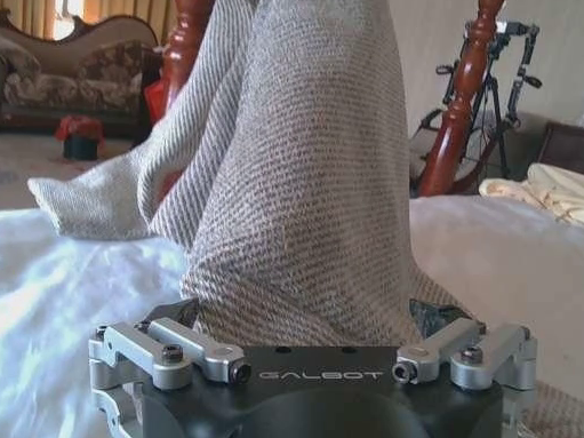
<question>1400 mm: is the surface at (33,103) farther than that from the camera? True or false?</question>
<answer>true</answer>
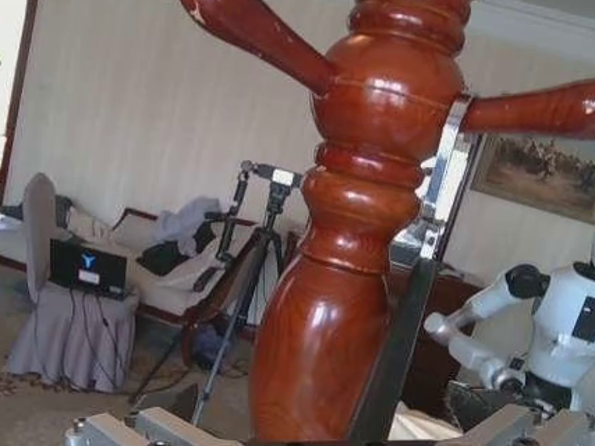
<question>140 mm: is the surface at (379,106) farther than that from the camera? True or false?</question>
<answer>true</answer>
